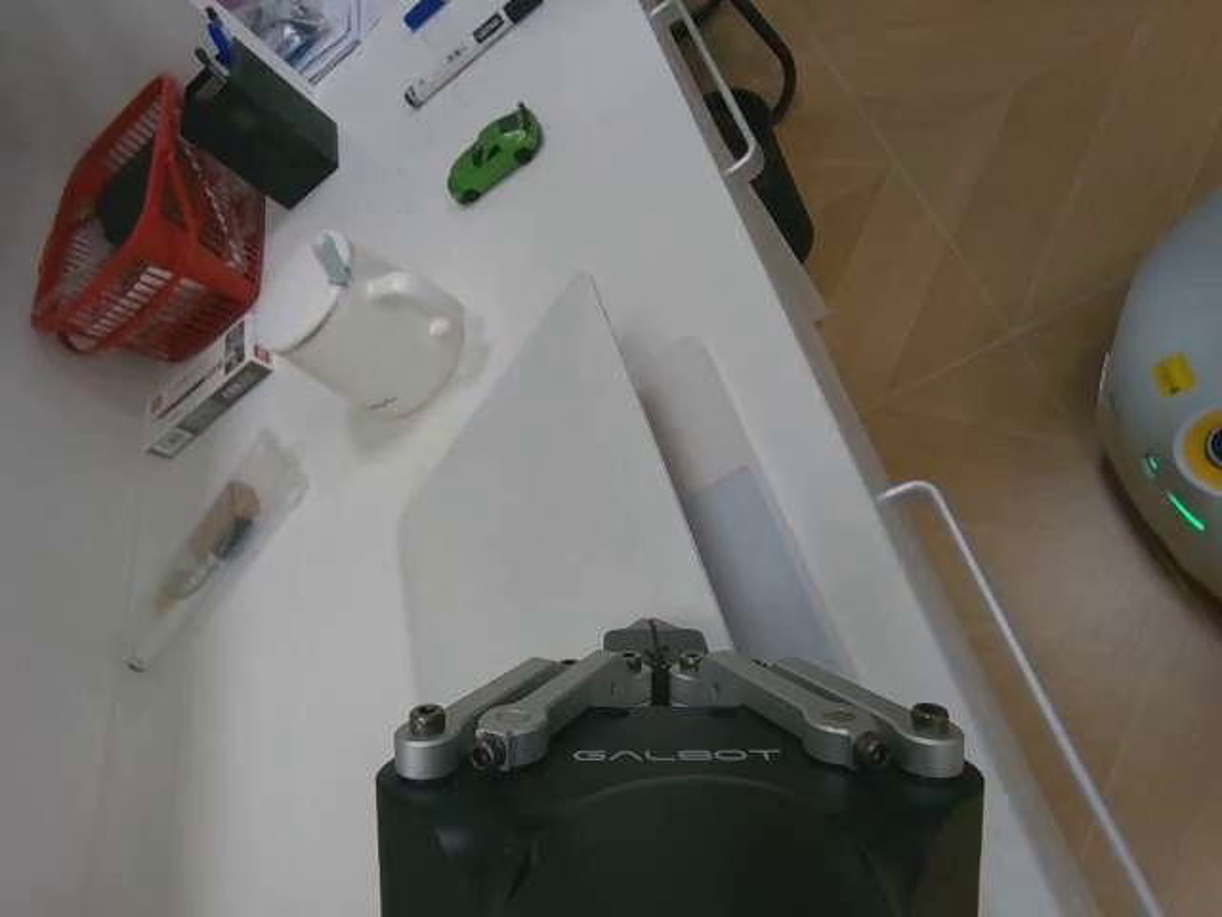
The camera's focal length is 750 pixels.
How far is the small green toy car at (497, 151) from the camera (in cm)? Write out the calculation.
Real size ≈ 8.3 cm
Edge pixels: (447, 188), (538, 122)
Size in pixels = sqrt((538 - 447)^2 + (188 - 122)^2) = 112 px
Depth = focal length * real size / size in pixels = 750 * 8.3 / 112 = 55.6 cm
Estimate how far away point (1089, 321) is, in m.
1.08
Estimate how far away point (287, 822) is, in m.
0.43
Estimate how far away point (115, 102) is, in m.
0.73
